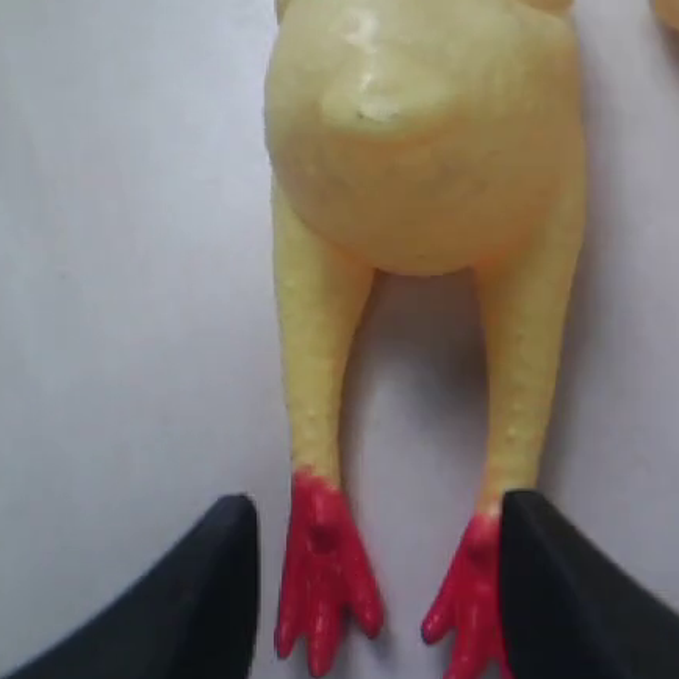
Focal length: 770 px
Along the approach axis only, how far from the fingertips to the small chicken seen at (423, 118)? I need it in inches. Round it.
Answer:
around 2 in
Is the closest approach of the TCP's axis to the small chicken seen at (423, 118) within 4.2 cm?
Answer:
no
